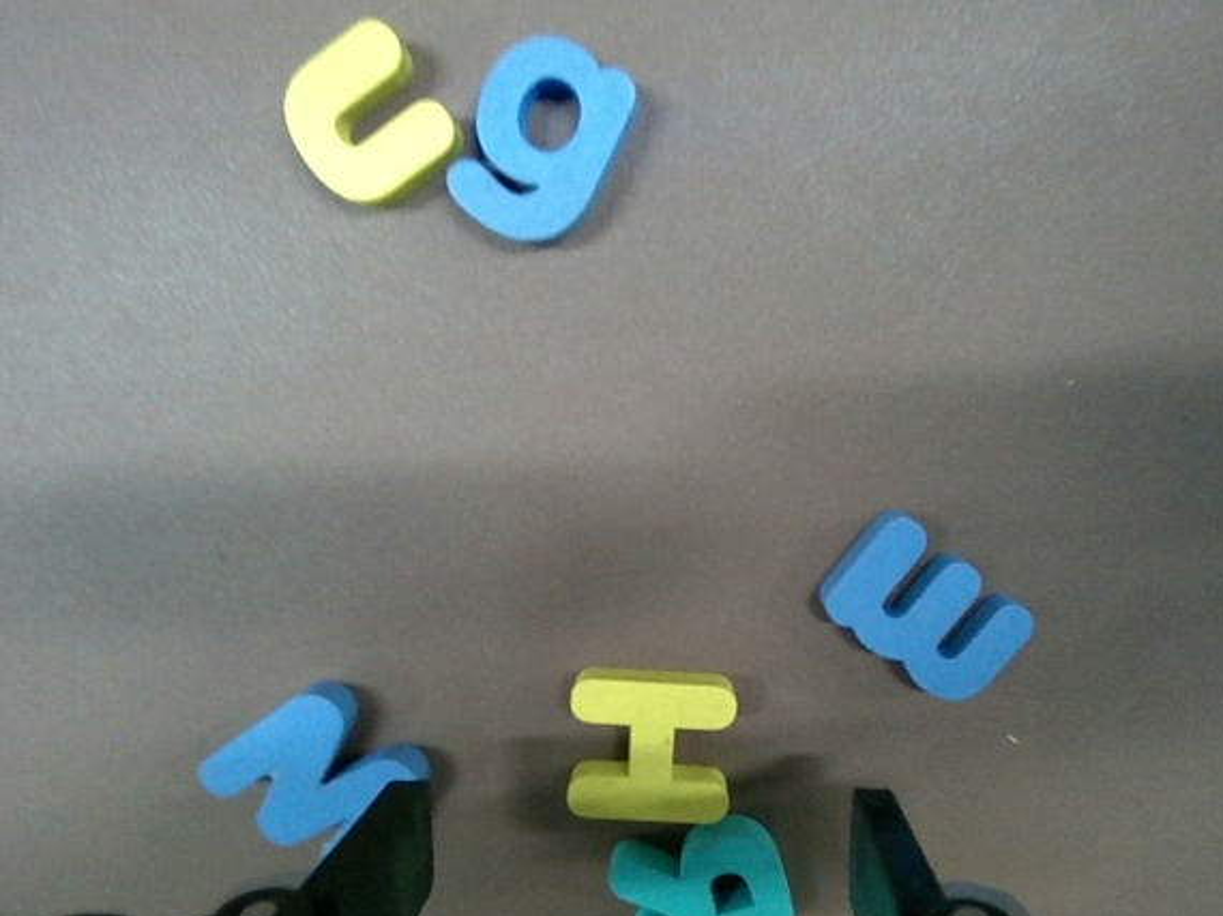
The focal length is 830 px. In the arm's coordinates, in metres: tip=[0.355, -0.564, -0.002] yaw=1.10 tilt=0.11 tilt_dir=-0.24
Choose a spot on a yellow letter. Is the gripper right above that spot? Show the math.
Yellow letter: at (365, 65)
Spot straight below the gripper: (641, 826)
Gap right in the picture ~ -0.041 m
Gap up in the picture ~ 0.141 m
Picture right, in the arm's axes = (cos(yaw), sin(yaw)) = (cos(1.10), sin(1.10)) = (0.454, 0.891)
Picture up, in the arm's axes = (-sin(yaw), cos(yaw)) = (-0.891, 0.454)
Move = gap right * picture right + gap up * picture up = -0.041 * (0.454, 0.891) + 0.141 * (-0.891, 0.454) = (-0.144, 0.027) m
Target = tip + move = (0.355, -0.564) + (-0.144, 0.027) = (0.211, -0.537) m
Distance to move = sqrt((-0.144)**2 + 0.027**2) = 0.147 m
Lined up (within 0.02 m)? 0.147 >= 0.02, so no
